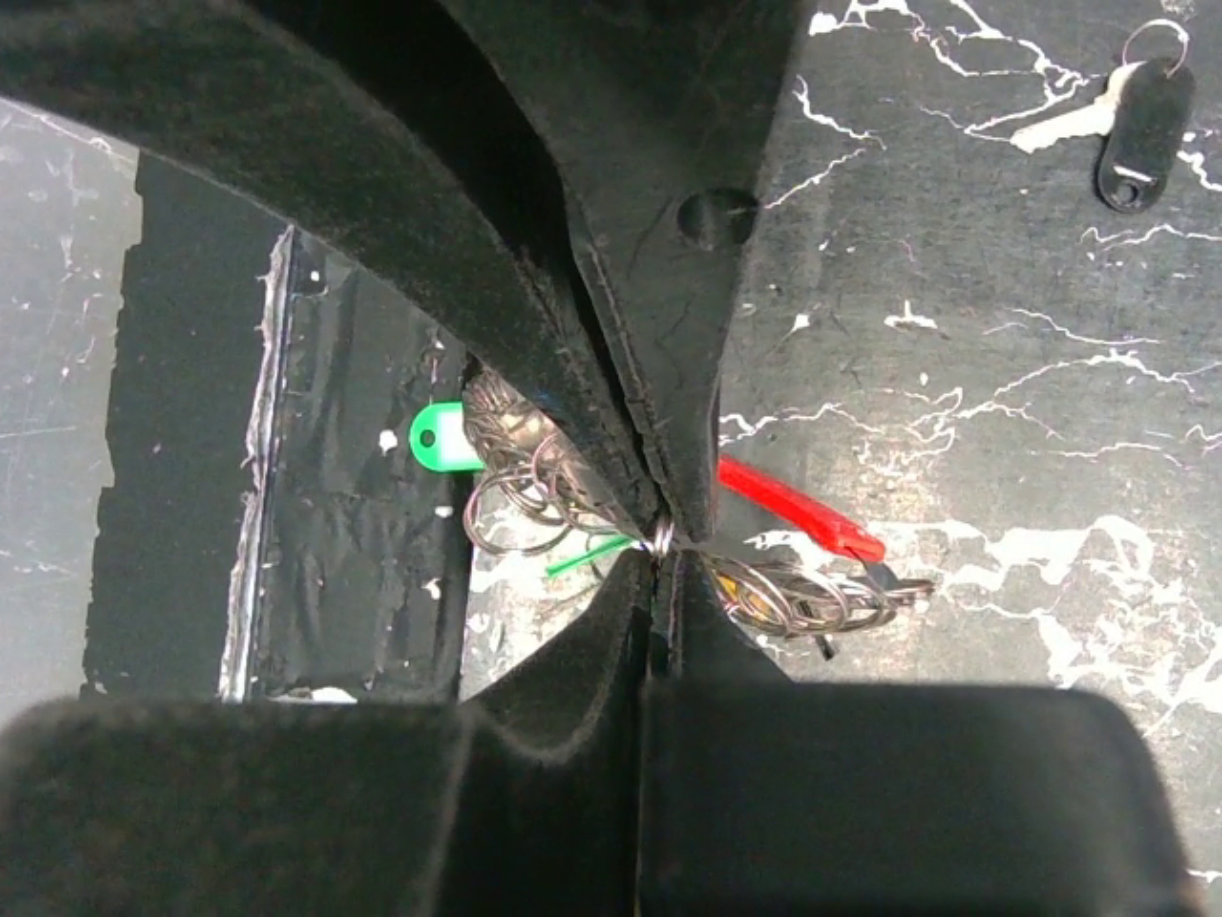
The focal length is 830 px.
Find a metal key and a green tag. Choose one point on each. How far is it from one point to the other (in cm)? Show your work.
Metal key: at (1085, 123), depth: about 26.1 cm
Green tag: at (440, 444), depth: about 27.0 cm
Difference across the image: about 23.1 cm
Depth difference = 27.0 - 26.1 = 0.9 cm
Total distance = sqrt(difference across the image^2 + depth difference^2) = sqrt(23.1^2 + 0.9^2) = 23.1 cm
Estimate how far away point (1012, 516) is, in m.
0.262
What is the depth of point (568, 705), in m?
0.076
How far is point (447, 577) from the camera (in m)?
0.272
